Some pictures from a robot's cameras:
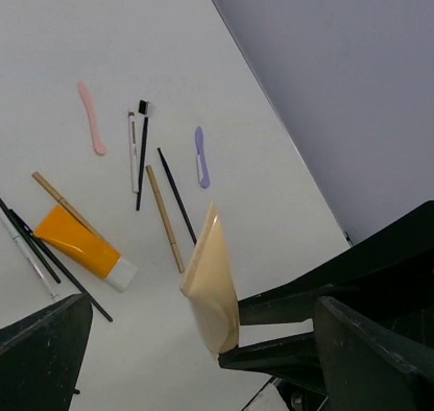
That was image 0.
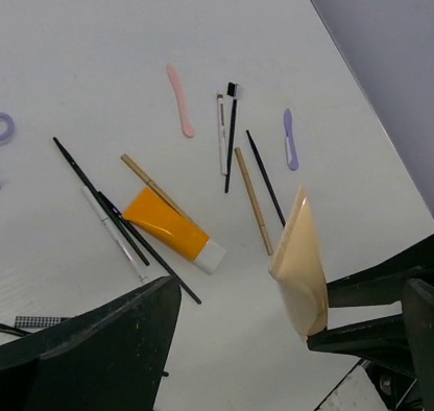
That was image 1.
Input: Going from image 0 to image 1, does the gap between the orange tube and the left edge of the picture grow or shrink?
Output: grow
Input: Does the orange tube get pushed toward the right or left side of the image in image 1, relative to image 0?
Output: right
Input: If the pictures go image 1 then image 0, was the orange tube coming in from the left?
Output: no
